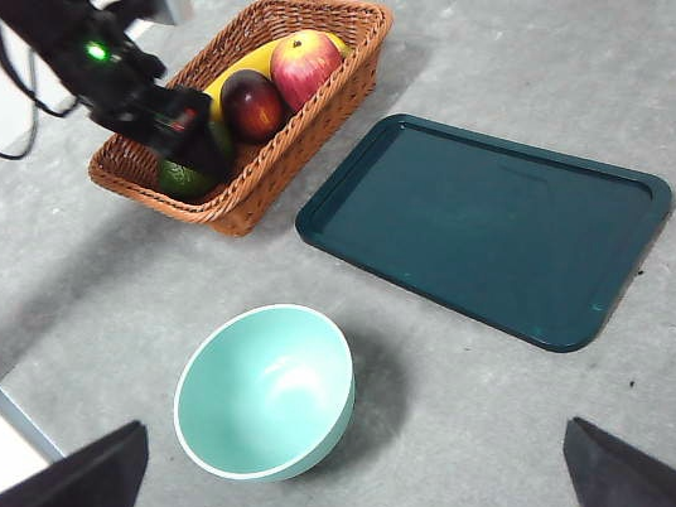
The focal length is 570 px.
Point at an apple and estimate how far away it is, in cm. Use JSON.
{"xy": [304, 59], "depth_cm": 52.6}
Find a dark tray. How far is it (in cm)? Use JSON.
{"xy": [526, 238], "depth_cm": 43.2}
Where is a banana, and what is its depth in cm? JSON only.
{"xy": [257, 59], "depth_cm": 60.6}
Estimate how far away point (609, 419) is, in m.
0.345
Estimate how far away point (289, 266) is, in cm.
48.8
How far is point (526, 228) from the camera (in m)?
0.436
